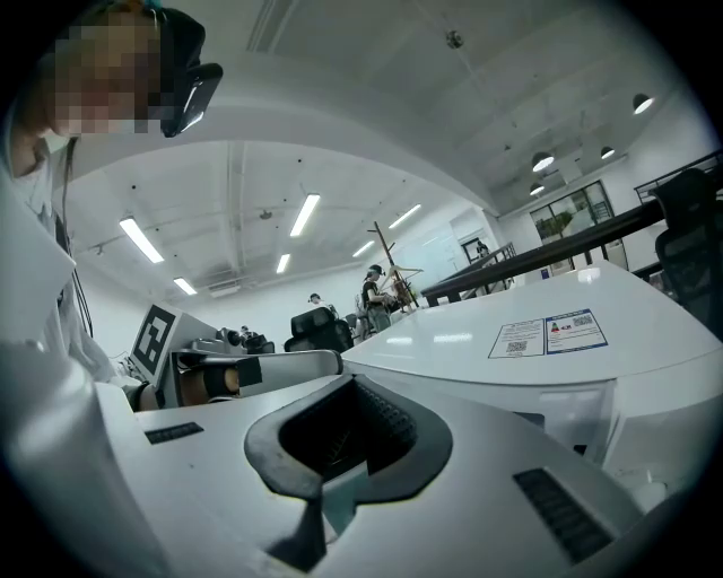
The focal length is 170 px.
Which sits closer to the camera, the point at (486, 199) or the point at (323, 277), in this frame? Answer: It's the point at (486, 199).
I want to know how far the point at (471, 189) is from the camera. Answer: Somewhere near 2.47 metres.
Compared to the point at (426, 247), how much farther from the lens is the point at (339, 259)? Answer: By about 0.82 metres.
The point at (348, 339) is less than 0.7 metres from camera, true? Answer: No.
